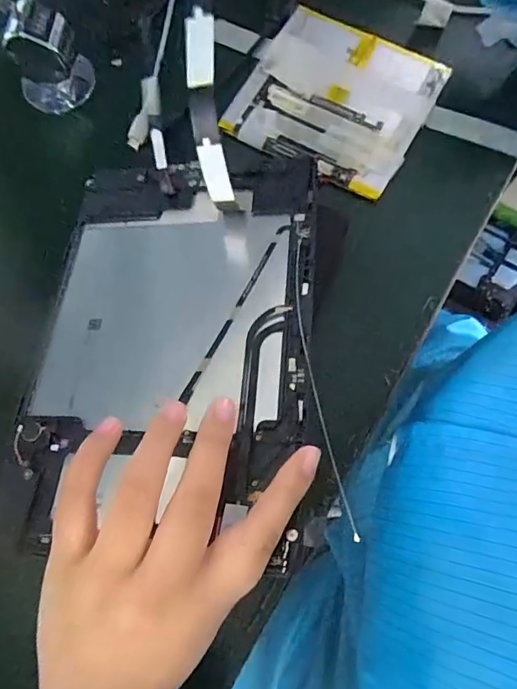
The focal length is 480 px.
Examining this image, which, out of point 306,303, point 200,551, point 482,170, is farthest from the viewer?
point 482,170

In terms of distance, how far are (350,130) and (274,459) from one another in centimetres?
25.4

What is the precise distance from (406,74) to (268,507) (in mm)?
340

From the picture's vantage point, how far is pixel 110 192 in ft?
1.042

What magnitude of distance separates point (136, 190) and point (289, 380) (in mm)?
168

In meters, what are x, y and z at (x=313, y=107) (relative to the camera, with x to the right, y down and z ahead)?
(0.039, -0.165, 0.364)

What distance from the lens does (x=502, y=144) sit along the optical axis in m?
0.357

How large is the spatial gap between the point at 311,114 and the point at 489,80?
0.483 ft

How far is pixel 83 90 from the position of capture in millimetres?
395

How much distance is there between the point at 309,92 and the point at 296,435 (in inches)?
10.81

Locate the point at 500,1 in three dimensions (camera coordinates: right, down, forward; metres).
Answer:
(0.153, -0.213, 0.332)

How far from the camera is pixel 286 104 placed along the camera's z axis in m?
0.365

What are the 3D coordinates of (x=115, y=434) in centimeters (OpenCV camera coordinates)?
(-6.1, 4.0, 19.8)

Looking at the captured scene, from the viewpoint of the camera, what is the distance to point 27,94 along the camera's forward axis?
1.260ft

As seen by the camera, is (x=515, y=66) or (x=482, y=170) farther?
(x=515, y=66)

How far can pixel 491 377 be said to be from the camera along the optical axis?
0.220 meters

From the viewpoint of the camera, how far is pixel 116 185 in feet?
1.050

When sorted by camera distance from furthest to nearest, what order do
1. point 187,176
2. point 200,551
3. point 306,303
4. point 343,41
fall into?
point 343,41, point 187,176, point 306,303, point 200,551

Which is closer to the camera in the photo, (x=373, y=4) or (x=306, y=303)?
(x=306, y=303)

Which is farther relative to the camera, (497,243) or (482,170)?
(497,243)

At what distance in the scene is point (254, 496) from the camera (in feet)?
0.662

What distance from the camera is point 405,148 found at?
354mm

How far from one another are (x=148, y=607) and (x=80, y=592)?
3.1 centimetres
